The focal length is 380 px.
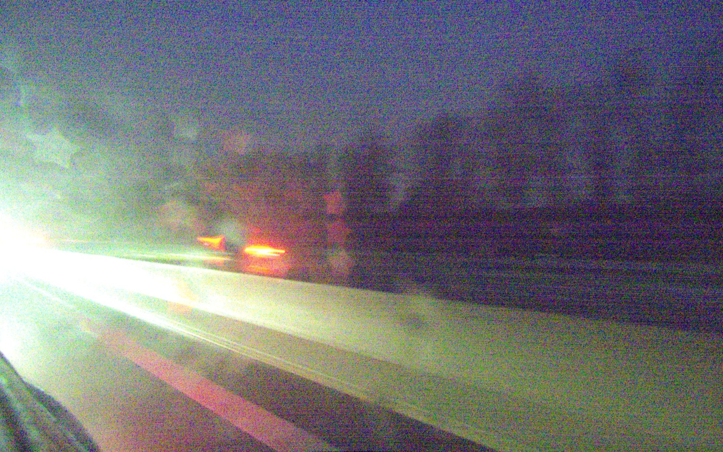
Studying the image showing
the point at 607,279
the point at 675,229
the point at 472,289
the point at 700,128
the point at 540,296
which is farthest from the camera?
the point at 700,128

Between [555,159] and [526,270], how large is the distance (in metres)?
14.3

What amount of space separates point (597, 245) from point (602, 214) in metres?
4.44

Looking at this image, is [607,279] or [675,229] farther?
[675,229]

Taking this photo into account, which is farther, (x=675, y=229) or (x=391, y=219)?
(x=391, y=219)

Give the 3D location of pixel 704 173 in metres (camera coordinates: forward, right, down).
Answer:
(29.38, 27.29, -3.91)

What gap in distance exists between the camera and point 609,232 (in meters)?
29.0

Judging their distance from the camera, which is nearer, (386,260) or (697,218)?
(697,218)

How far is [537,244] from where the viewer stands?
102ft

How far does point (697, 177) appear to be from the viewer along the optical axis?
3001 centimetres

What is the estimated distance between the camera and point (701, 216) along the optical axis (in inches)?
1012

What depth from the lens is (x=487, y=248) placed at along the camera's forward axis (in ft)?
111

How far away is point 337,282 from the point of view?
16110mm

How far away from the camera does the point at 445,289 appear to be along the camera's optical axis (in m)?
14.3

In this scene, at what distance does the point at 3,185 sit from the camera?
4.24m

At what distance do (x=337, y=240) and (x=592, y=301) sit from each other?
124 feet

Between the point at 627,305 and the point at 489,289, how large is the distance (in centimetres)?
442

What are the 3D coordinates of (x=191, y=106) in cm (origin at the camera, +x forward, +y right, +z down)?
(155, -68, -47)

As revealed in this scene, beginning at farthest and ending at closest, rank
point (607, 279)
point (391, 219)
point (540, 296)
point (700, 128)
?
1. point (391, 219)
2. point (700, 128)
3. point (607, 279)
4. point (540, 296)

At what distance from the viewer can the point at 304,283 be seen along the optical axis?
15806mm

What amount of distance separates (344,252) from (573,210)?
77.9 feet

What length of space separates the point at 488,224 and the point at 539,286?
21154 mm

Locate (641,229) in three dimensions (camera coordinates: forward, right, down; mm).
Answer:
(27815, 21112, 341)
